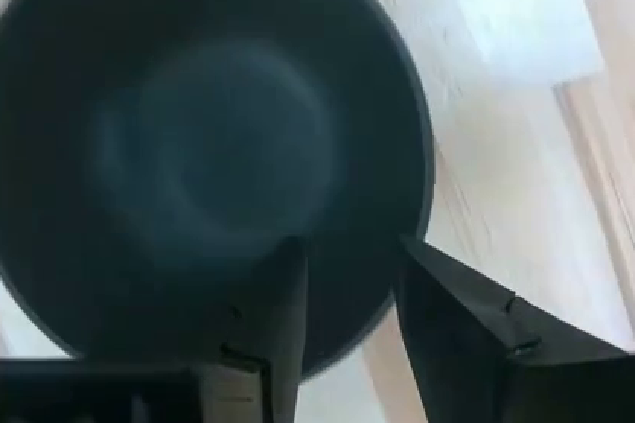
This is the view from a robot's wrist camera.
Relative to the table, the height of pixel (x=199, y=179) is 18 millimetres.
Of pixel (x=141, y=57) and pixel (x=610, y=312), pixel (x=610, y=312) is lower.
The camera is 213 millimetres above the table.
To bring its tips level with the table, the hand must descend 107 millimetres.
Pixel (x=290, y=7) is 33 millimetres above the table.
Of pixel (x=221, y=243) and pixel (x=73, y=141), pixel (x=73, y=141) is higher.
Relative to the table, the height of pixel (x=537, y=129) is 0 millimetres.
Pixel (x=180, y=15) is 37 millimetres above the table.
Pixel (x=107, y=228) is 40 millimetres above the table.
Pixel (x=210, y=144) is 17 millimetres above the table.
